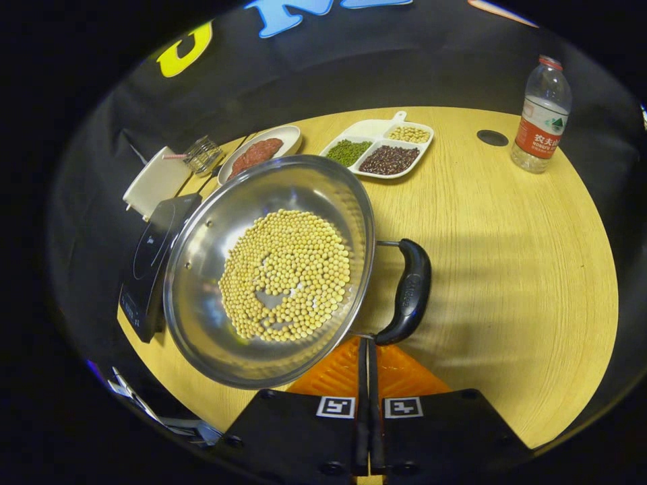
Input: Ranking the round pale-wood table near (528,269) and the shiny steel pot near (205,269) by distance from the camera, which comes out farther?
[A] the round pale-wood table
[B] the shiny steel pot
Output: [B]
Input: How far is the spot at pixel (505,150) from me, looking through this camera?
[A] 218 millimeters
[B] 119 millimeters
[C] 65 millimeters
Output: [A]
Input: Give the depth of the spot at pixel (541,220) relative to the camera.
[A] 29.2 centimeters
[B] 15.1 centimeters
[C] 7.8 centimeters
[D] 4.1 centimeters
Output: [B]
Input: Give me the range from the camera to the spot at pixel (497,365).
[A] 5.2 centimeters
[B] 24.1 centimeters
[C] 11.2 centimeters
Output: [C]
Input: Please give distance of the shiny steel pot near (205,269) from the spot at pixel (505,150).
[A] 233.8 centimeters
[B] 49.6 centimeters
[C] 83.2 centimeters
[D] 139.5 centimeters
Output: [B]
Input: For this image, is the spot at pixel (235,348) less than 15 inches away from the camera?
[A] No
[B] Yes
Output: [B]
